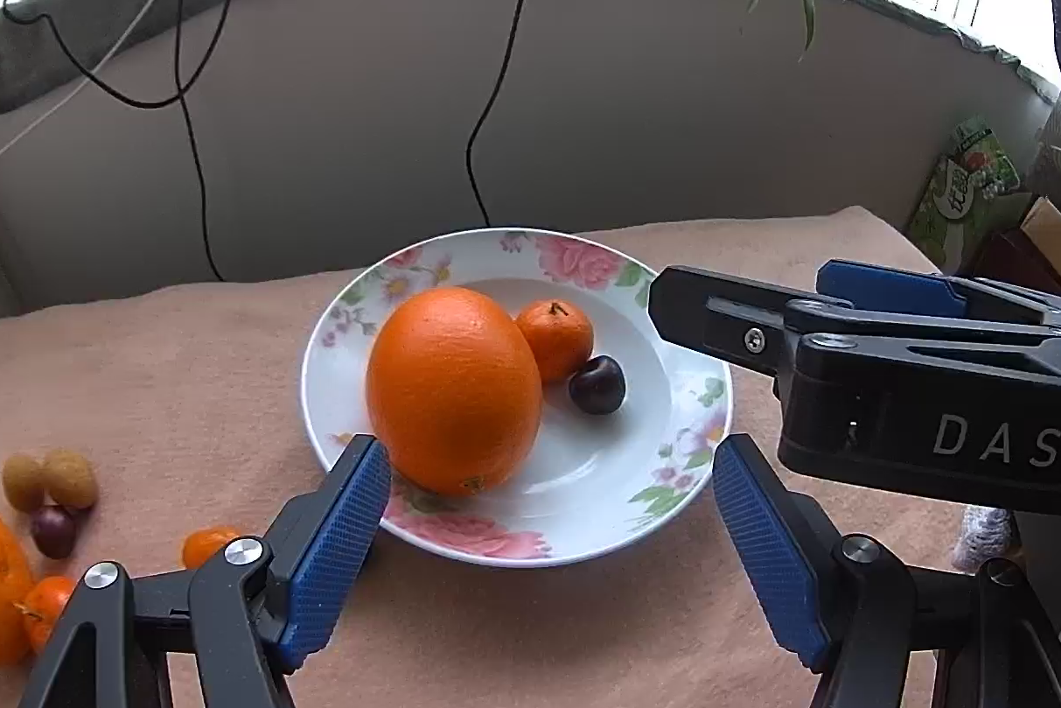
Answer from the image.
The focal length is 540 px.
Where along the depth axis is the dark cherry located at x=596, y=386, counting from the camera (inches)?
From the lens, the dark cherry located at x=596, y=386 is about 8.7 inches away.

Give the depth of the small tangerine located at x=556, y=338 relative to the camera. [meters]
From where the picture was taken, the small tangerine located at x=556, y=338 is about 0.225 meters away.

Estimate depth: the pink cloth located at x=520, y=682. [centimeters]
Seen from the camera, the pink cloth located at x=520, y=682 lies at a depth of 14.5 centimeters.

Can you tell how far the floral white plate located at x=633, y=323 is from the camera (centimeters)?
The floral white plate located at x=633, y=323 appears at a camera distance of 25.7 centimeters.

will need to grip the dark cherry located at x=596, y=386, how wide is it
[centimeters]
From the image, the width of the dark cherry located at x=596, y=386 is estimated at 2.5 centimeters.

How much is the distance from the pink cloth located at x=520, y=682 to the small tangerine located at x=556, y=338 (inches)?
The distance of the pink cloth located at x=520, y=682 from the small tangerine located at x=556, y=338 is about 5.4 inches.

